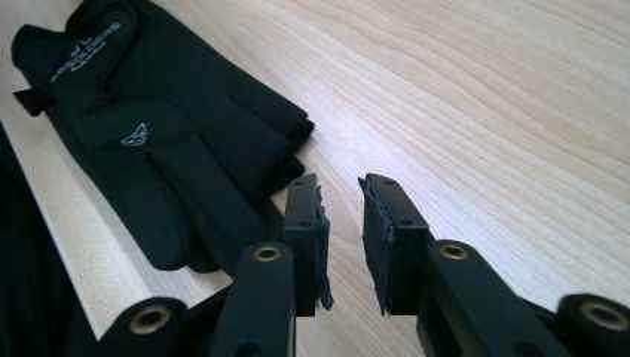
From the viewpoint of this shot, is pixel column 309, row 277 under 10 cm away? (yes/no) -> yes
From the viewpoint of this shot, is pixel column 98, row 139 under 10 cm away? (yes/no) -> no
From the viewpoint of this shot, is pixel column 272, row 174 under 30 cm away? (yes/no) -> yes
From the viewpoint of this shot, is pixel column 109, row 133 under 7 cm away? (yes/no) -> no
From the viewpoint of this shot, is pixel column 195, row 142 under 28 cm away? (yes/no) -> yes
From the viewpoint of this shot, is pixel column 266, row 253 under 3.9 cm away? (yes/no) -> no
